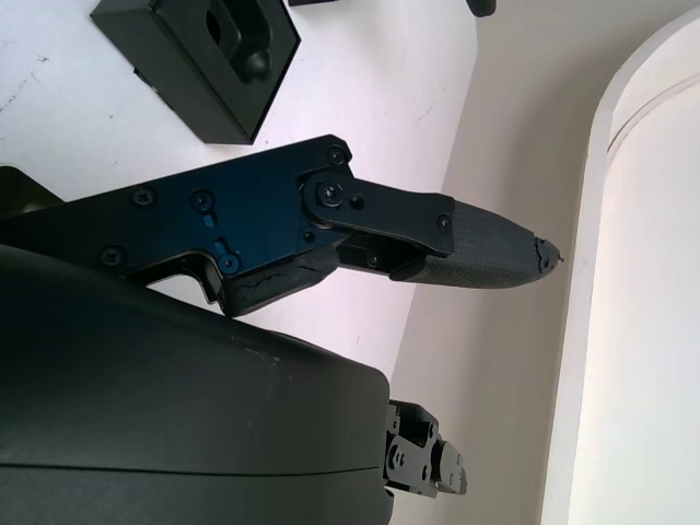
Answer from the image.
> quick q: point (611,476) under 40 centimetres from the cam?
no
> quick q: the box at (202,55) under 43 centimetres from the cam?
yes
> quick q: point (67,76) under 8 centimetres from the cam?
no
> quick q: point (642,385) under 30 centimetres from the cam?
no
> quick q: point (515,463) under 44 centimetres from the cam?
no
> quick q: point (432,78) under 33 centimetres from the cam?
no
